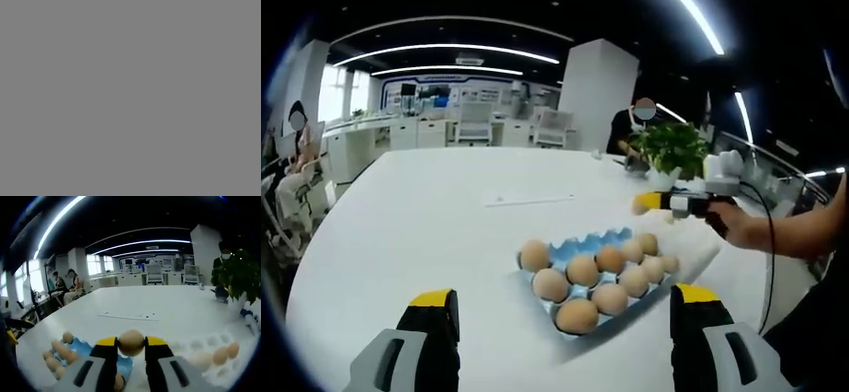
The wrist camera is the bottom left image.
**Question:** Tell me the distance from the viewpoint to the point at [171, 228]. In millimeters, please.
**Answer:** The camera sees the point at [171, 228] at a depth of 2489 mm.

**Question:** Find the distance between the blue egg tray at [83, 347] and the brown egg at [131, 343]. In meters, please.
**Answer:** The direct distance between the blue egg tray at [83, 347] and the brown egg at [131, 343] works out to 0.174 m.

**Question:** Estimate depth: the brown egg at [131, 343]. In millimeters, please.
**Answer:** In this image, the depth of the brown egg at [131, 343] is roughly 97 mm.

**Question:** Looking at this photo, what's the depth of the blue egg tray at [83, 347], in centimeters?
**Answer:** The range from the camera to the blue egg tray at [83, 347] is 18.0 cm.

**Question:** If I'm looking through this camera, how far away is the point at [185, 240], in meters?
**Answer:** The point at [185, 240] has a depth from the camera of 3.270 m.

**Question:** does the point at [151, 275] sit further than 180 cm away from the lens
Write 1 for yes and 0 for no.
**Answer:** 1

